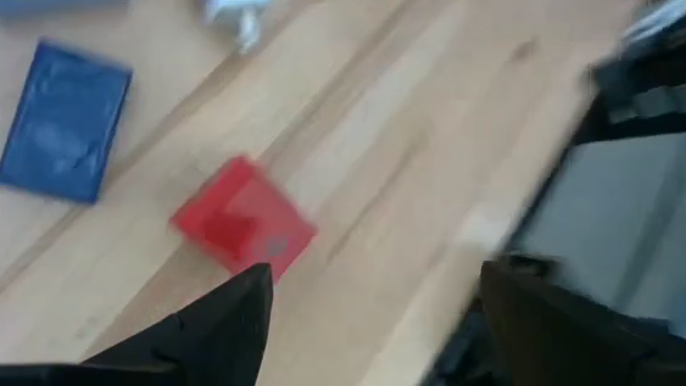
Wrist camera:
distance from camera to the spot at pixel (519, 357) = 8.7 centimetres
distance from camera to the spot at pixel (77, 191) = 16.1 centimetres
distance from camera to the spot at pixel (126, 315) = 18.5 centimetres
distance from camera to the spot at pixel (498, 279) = 9.6 centimetres
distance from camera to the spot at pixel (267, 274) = 9.8 centimetres
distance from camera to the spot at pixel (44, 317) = 16.9 centimetres
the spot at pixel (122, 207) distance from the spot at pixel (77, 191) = 2.5 centimetres
